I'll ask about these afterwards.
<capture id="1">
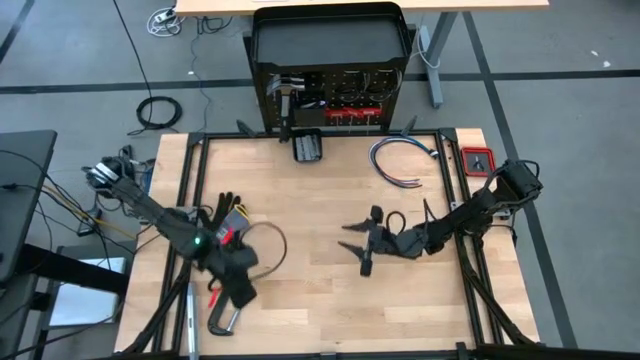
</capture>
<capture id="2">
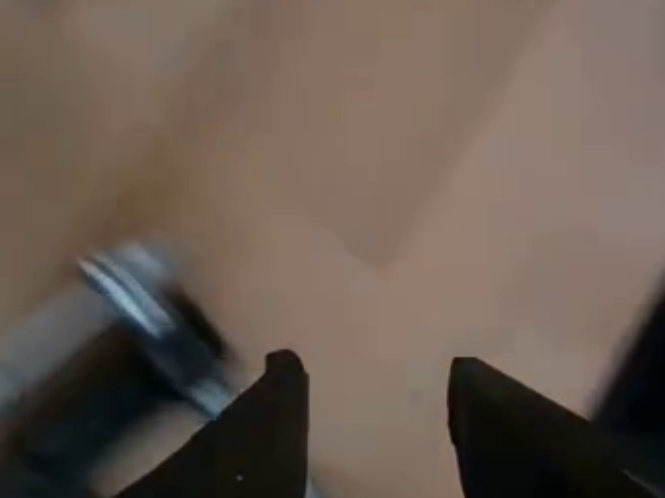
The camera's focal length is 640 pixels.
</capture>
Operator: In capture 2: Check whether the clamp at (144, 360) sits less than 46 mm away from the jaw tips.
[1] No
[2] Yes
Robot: 1
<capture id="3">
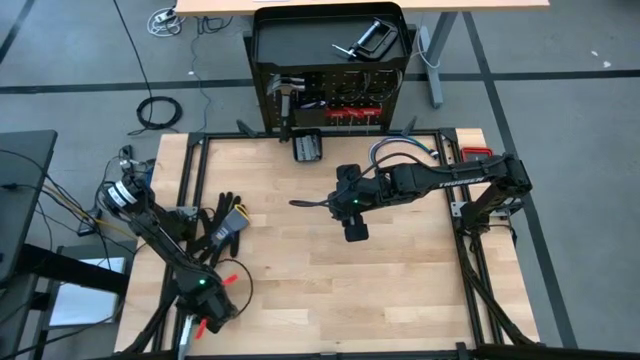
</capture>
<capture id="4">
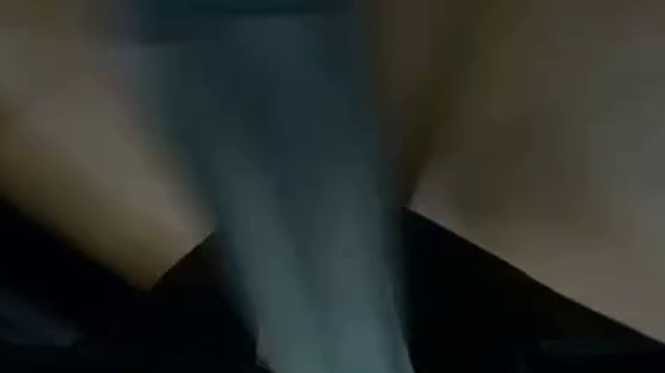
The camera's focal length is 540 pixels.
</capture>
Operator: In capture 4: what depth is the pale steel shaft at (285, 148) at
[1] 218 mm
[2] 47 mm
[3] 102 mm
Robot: 3
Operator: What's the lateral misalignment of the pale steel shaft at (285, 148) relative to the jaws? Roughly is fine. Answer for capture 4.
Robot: left: 7 mm
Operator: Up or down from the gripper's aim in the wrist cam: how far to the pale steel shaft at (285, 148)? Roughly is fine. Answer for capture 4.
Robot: up: 18 mm
